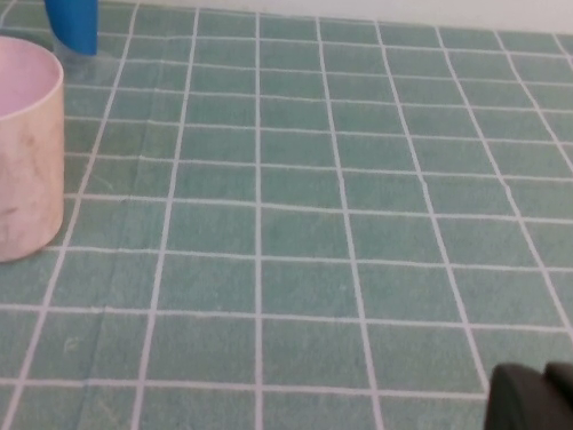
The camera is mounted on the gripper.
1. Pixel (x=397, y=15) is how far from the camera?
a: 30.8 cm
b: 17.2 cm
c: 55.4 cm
c
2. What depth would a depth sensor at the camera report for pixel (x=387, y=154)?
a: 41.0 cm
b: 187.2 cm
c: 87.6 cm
a
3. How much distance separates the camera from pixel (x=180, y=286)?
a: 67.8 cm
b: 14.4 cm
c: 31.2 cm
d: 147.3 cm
c
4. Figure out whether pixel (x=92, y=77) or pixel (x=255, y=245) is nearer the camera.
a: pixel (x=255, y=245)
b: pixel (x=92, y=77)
a
